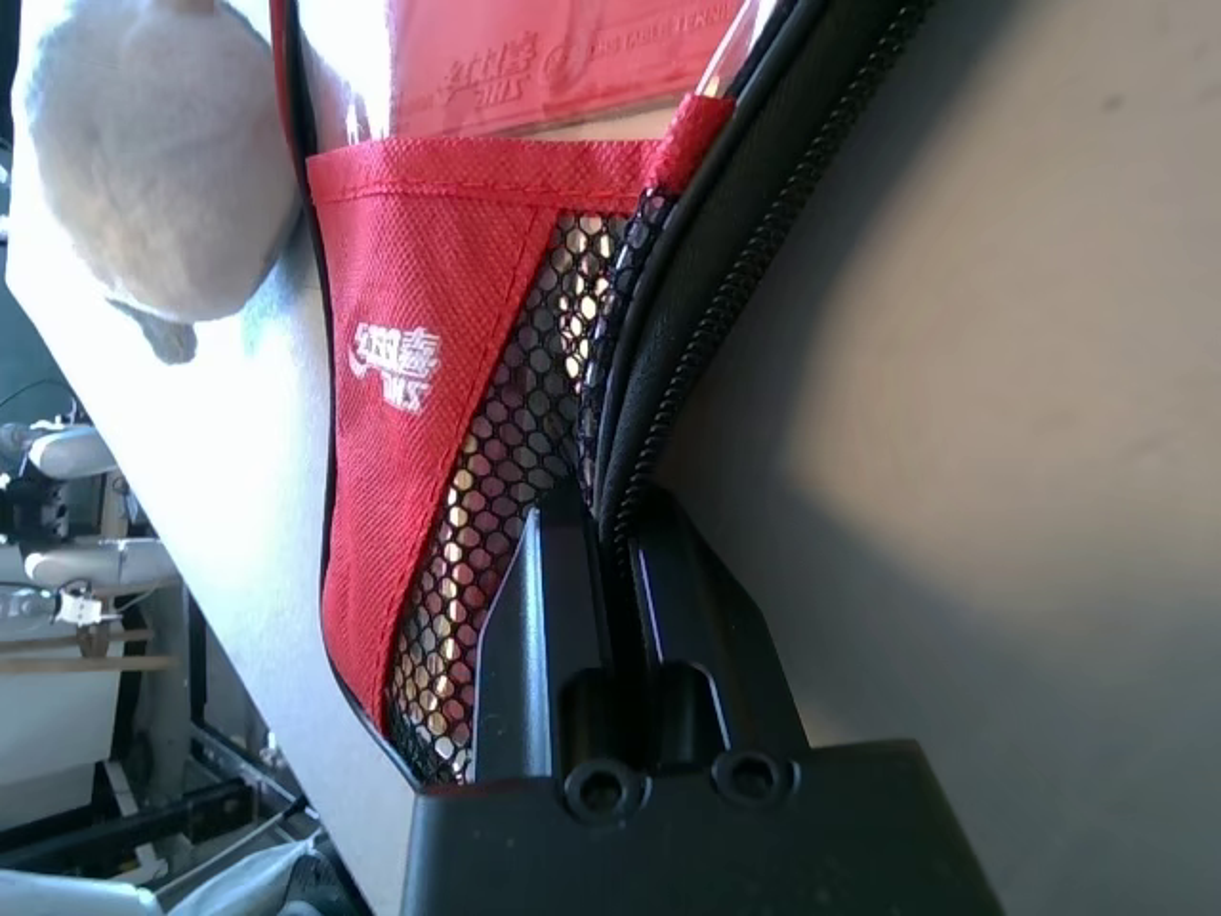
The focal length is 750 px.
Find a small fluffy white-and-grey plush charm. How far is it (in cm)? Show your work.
Pixel: (149, 100)
Endpoints: (46, 197), (287, 150)
Span in pixels = sqrt((287 - 46)^2 + (197 - 150)^2) = 246 px
Physical span: about 6.4 cm
Depth = focal length * physical span / span in pixels = 750 * 6.4 / 246 = 19.5 cm
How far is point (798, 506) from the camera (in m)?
0.122
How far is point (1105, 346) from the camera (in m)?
0.092
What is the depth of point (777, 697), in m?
0.082
